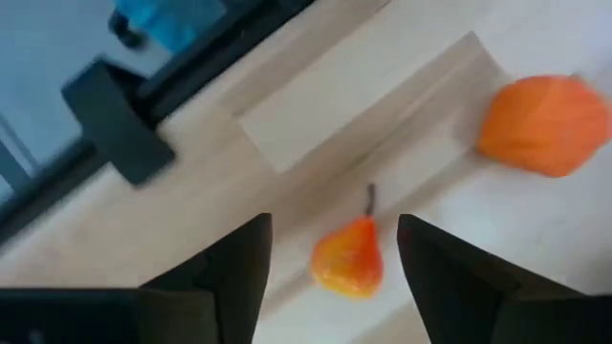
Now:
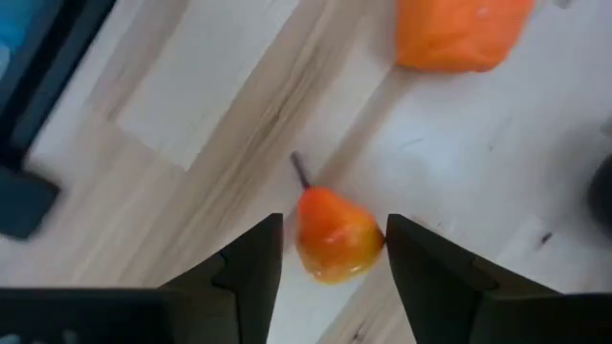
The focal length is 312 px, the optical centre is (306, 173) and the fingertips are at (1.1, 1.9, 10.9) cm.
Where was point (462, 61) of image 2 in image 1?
[535, 163]
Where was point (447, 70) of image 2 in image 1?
[519, 166]
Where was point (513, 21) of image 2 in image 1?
[585, 149]
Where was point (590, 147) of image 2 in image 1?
out of view
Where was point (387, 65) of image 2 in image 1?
[465, 147]
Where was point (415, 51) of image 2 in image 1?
[498, 143]
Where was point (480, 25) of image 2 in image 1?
[560, 143]
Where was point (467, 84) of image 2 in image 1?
[533, 182]
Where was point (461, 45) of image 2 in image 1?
[539, 152]
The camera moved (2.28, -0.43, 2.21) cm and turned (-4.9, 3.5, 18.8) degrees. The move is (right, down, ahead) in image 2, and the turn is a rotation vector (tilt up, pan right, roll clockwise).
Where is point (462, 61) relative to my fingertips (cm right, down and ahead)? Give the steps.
Match in image 1: (535, 163)
Lens distortion: small
Without the rotation = (535, 163) rotated by (4.9, -3.5, -18.8) degrees = (491, 69)
Disparity in x = 491 - 462 = 29 px
Pixels from centre = 491 - 306 = 185 px
Depth = (focal length * move right - pixels from centre * move ahead) / disparity = (312 * 2.28 - 185 * 2.21) / 29 = (711.36 - 408.85) / 29 = 302.51 / 29 = 10.4 cm
Right of the camera = (x - centre x) * depth / focal length = (462 - 306) * 10.4 / 312 = 5.2 cm
Down from the camera = (y - centre y) * depth / focal length = (61 - 173) * 10.4 / 312 = -3.7 cm
From the fingertips = (right, down, depth) - fingertips = (5.2, -3.7, 10.4) - (1.1, 1.9, 10.9) = (4.1, -5.6, -0.5) cm
Would the fingertips close on that exact spot? no
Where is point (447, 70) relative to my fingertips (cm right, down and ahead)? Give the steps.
Match in image 1: (519, 166)
Lens distortion: small
Without the rotation = (519, 166) rotated by (4.9, -3.5, -18.8) degrees = (478, 77)
Disparity in x = 478 - 447 = 31 px
Pixels from centre = 478 - 306 = 172 px
Depth = (focal length * move right - pixels from centre * move ahead) / disparity = (312 * 2.28 - 172 * 2.21) / 31 = (711.36 - 380.12) / 31 = 331.24 / 31 = 10.7 cm
Right of the camera = (x - centre x) * depth / focal length = (447 - 306) * 10.7 / 312 = 4.8 cm
Down from the camera = (y - centre y) * depth / focal length = (70 - 173) * 10.7 / 312 = -3.5 cm
From the fingertips = (right, down, depth) - fingertips = (4.8, -3.5, 10.7) - (1.1, 1.9, 10.9) = (3.7, -5.4, -0.2) cm
Would the fingertips close on that exact spot? no
